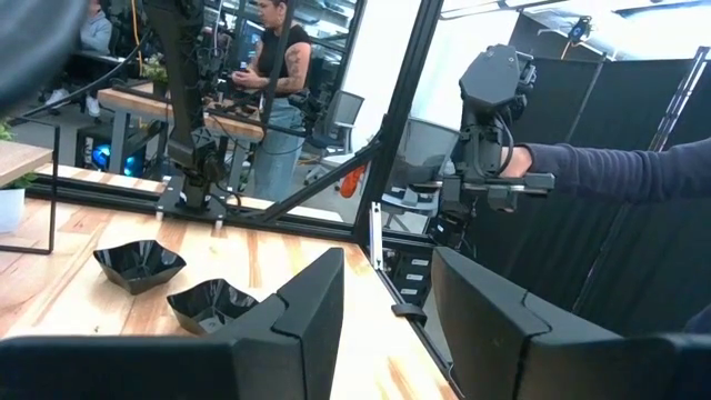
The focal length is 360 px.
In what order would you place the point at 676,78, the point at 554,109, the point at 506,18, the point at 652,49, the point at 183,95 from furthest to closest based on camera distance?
1. the point at 506,18
2. the point at 652,49
3. the point at 554,109
4. the point at 676,78
5. the point at 183,95

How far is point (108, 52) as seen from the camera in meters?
3.285

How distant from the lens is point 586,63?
78.38 inches

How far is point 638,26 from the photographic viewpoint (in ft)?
10.075

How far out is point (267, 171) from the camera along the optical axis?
2230 millimetres

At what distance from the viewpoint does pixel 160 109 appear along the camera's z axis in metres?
1.816

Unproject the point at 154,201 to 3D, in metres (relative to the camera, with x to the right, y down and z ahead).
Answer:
(-0.404, -0.004, 0.713)

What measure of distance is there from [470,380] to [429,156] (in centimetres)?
244.3

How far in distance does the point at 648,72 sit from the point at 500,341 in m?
2.206

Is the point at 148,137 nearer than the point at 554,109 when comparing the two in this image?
No

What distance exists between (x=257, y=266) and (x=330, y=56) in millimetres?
3482

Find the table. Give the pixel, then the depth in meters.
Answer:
(228,126), 1.912 meters

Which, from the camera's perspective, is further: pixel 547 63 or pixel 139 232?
pixel 547 63

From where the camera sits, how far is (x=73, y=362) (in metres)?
0.035

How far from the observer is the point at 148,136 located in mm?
2571

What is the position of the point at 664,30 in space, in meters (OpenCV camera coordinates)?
(2.483, -1.402, 2.885)

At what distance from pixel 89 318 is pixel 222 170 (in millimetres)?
369

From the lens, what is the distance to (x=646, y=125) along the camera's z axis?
1.647 m
